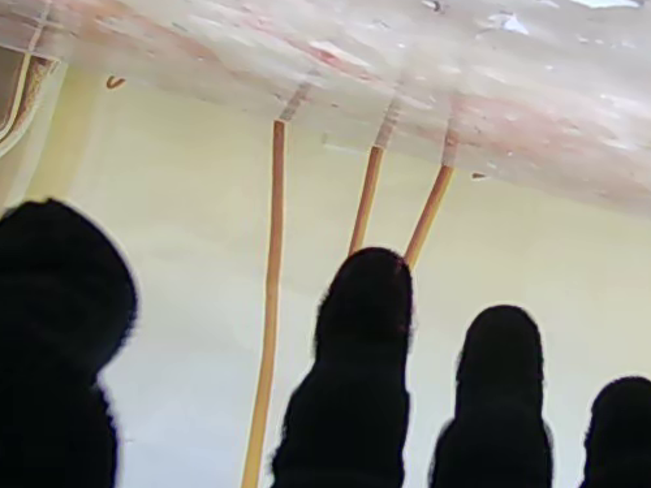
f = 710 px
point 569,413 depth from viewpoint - 0.556 m
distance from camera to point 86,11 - 0.418 m
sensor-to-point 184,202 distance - 0.703 m
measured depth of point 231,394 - 0.662 m
